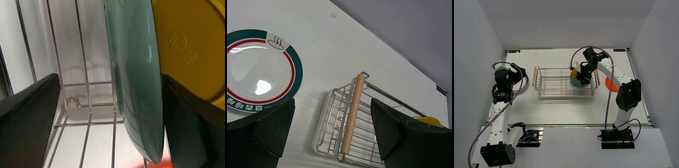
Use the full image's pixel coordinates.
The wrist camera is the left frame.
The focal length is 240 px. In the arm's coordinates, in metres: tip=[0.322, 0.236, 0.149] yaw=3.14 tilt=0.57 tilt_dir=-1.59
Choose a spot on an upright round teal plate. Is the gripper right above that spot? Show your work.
Upright round teal plate: at (135, 54)
Spot straight below the gripper: (113, 30)
Gap right in the picture ≈ 0.013 m
Gap up in the picture ≈ 0.027 m (as if seen from straight overhead; perspective puts the point's pixel below the landing spot)
Picture right, in the arm's axes = (cos(yaw), sin(yaw)) = (cos(3.14), sin(3.14)) = (-1.000, 0.002)
Picture up, in the arm's axes = (-sin(yaw), cos(yaw)) = (-0.002, -1.000)
Move = gap right × picture right + gap up × picture up = 0.013 × (-1.000, 0.002) + 0.027 × (-0.002, -1.000) = (-0.013, -0.027) m
New position = tip + move = (0.322, 0.236) + (-0.013, -0.027) = (0.309, 0.209) m
Length of the move = √((-0.013)² + (-0.027)²) = 0.030 m
Lined up (within 0.02 m)? 0.030 ≥ 0.02, so no
